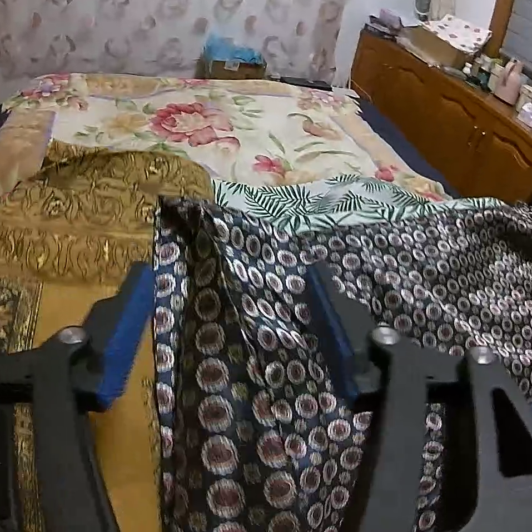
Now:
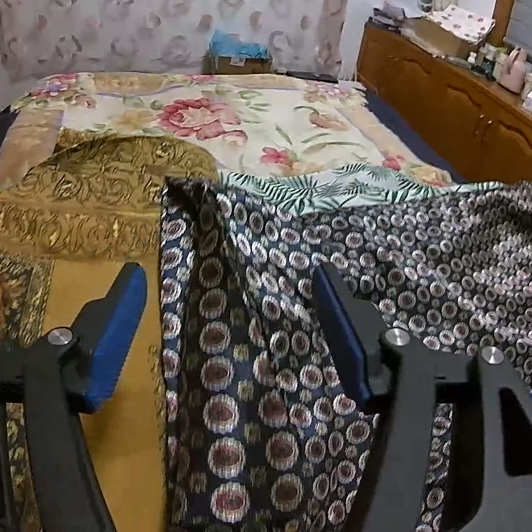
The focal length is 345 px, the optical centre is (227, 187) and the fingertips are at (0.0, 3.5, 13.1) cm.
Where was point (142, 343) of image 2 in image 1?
[139, 367]
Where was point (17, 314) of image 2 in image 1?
[4, 344]
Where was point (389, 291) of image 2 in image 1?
[386, 314]
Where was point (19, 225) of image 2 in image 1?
[6, 245]
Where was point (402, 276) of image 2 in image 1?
[399, 299]
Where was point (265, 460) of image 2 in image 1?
[263, 499]
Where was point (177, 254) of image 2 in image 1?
[170, 280]
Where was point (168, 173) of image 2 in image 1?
[162, 191]
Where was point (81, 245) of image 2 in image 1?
[70, 268]
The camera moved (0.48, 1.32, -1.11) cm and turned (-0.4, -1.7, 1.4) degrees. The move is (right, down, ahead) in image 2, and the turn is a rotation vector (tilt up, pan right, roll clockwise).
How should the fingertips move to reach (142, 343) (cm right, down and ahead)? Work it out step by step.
In image 1: (139, 367)
Lens distortion: too large to triangulate
Depth ~ 16.7 cm
Right of the camera ~ -4.6 cm
Down from the camera ~ 8.4 cm
Offset = (right, down, depth) - fingertips = (-4.6, 8.4, 16.7) - (0.0, 3.5, 13.1) = (-4.6, 4.9, 3.6) cm
Between the fingers? no
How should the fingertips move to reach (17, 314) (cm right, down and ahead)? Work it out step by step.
In image 1: (4, 344)
Lens distortion: too large to triangulate
Depth ~ 15.0 cm
Right of the camera ~ -11.3 cm
Down from the camera ~ 6.8 cm
Offset = (right, down, depth) - fingertips = (-11.3, 6.8, 15.0) - (0.0, 3.5, 13.1) = (-11.3, 3.3, 1.9) cm
Between the fingers? no
